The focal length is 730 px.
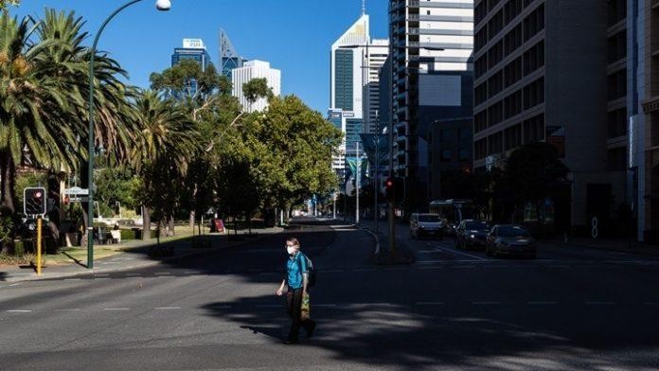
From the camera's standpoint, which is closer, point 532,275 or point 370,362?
point 370,362

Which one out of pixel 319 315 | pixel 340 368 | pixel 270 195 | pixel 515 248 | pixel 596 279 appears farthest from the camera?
pixel 270 195

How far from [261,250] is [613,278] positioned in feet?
78.9

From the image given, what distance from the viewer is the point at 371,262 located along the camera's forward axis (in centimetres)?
2861

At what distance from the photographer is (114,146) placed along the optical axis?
3903 cm

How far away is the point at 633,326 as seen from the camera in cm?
1214

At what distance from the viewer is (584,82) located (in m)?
66.1

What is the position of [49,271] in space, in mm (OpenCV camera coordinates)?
(-10493, 3214, 27234)

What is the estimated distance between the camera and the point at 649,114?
157 feet

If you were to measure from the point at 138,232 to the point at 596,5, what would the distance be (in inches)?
1780

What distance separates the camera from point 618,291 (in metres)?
17.3

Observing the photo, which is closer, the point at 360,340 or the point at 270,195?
the point at 360,340

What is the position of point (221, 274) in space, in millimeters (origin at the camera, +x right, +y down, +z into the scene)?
(-3693, 3048, 24734)

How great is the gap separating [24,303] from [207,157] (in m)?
48.0

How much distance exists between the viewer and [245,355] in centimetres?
987

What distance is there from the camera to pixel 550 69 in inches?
2623

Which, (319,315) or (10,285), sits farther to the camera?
(10,285)

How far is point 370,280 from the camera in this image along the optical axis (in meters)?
21.2

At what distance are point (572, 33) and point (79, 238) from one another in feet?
151

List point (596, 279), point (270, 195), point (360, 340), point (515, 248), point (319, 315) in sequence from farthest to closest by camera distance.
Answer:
point (270, 195)
point (515, 248)
point (596, 279)
point (319, 315)
point (360, 340)

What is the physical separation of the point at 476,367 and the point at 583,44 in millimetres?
62721

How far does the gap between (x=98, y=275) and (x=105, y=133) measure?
13462 millimetres

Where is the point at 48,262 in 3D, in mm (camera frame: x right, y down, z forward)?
(-11978, 3292, 30984)
